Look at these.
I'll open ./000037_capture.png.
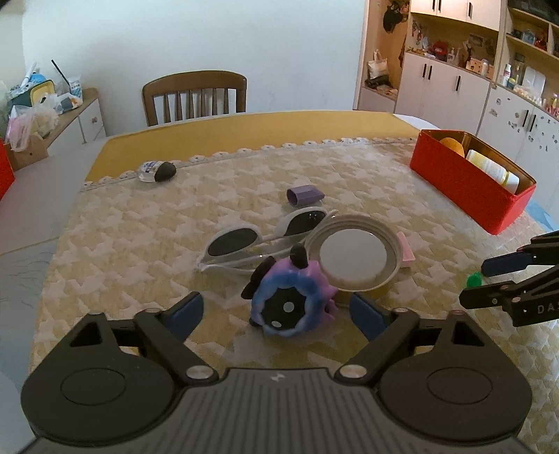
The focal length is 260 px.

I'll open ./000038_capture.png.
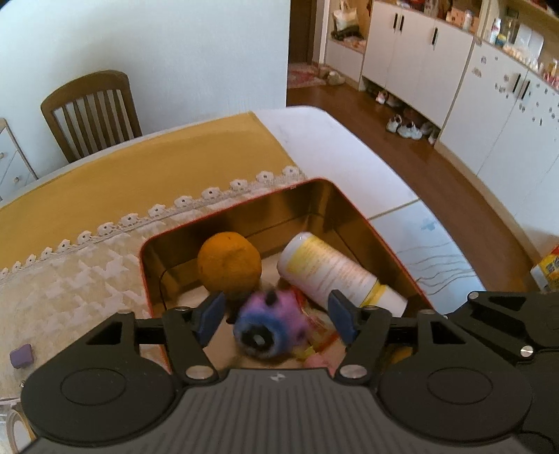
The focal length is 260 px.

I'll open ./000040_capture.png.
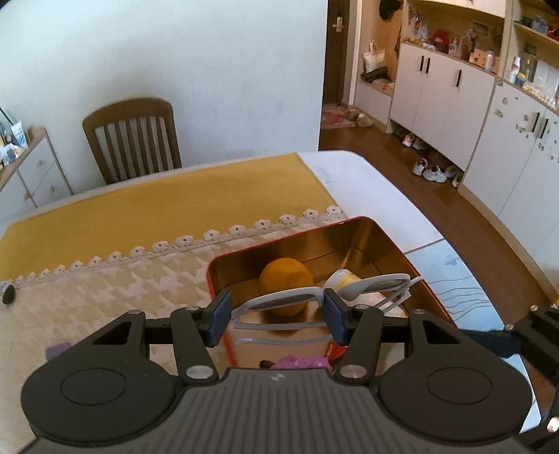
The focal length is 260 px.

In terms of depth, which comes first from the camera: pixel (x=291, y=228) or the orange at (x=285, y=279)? The orange at (x=285, y=279).
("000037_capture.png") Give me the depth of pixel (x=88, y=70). Roughly 70.1 cm.
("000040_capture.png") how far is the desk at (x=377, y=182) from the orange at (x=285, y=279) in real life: Roughly 30.0 cm.
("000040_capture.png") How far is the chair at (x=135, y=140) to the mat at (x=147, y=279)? Roughly 90.0 cm.
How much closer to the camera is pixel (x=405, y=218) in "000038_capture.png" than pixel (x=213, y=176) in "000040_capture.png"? 13.1 cm.
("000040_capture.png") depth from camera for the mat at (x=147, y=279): Roughly 28.4 cm.
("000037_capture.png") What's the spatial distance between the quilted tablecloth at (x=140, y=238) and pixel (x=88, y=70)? Roughly 104.3 cm.
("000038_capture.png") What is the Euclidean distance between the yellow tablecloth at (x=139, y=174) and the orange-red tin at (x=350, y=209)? Roughly 28.2 cm.
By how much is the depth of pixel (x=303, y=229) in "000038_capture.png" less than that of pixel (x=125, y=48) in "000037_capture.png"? 44.4 cm.
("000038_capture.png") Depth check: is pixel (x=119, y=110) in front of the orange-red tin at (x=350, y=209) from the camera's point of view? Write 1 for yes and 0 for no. 0
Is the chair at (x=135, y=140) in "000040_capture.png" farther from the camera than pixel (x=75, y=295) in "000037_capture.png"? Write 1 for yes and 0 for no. 1
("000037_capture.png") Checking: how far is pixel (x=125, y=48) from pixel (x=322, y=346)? Roughly 118.1 cm.
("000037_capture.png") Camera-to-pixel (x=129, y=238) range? Roughly 22.8 cm.
